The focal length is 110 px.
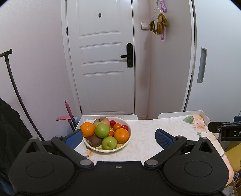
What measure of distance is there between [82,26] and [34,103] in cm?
95.7

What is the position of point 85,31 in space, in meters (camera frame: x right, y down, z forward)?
(-0.377, -0.823, 1.030)

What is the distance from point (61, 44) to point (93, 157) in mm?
1231

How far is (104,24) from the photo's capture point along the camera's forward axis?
3.260 ft

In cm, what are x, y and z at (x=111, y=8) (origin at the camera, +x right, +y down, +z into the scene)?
(-7.7, -105.4, 88.6)

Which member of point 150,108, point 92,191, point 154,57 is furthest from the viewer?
point 150,108

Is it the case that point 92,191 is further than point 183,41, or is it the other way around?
point 183,41

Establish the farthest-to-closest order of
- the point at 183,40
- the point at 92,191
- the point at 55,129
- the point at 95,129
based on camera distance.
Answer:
1. the point at 55,129
2. the point at 183,40
3. the point at 95,129
4. the point at 92,191

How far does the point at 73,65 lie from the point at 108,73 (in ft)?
1.48

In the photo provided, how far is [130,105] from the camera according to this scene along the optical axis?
4.945 ft

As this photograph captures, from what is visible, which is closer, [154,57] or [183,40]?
[183,40]

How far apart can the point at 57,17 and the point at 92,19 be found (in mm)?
404

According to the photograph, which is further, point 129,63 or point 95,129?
point 129,63

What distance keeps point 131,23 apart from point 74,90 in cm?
107.0

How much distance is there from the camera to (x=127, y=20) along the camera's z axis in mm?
965

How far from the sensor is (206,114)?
2.042 ft

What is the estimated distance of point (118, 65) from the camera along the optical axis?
1.24 meters

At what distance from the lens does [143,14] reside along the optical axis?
913 mm

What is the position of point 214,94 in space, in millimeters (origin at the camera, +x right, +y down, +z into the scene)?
(632, -66, 542)

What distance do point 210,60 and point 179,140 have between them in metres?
0.63

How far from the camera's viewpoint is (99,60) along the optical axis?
47.55 inches

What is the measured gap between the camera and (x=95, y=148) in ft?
1.30

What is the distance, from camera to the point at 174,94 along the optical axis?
68.1 cm
